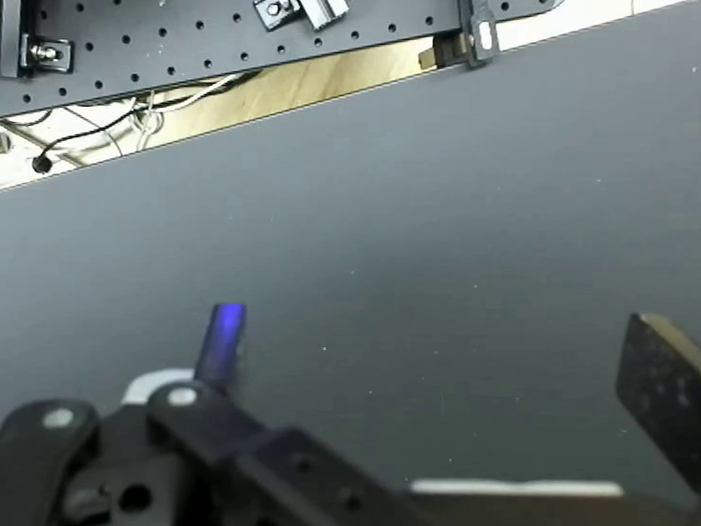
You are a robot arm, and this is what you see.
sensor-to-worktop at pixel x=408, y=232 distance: 24 inches
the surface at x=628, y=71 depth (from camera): 23 inches
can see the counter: Y
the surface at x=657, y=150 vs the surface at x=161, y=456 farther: the surface at x=657, y=150
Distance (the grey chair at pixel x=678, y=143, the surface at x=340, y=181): not visible
